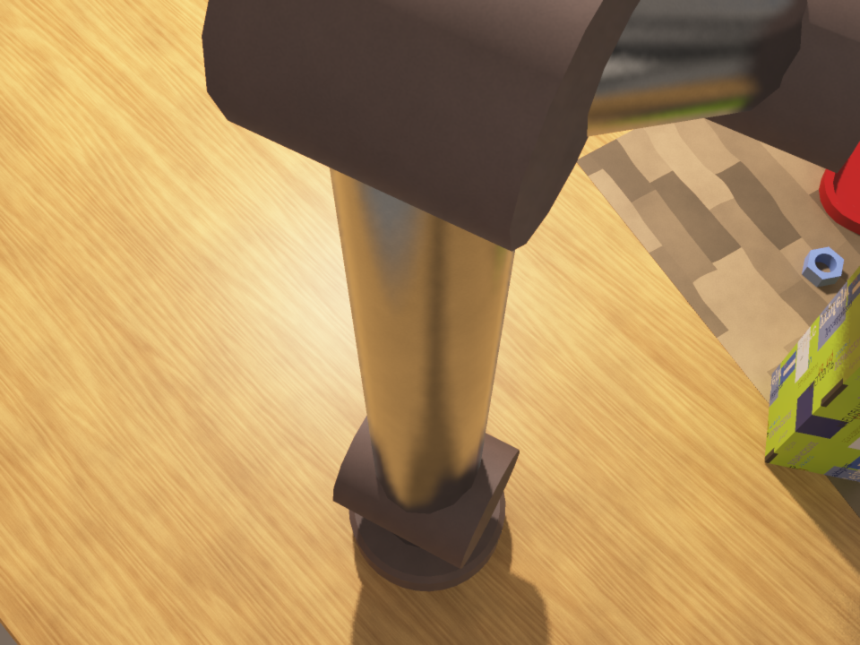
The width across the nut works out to 2.8 centimetres.
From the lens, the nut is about 80.0 centimetres away.
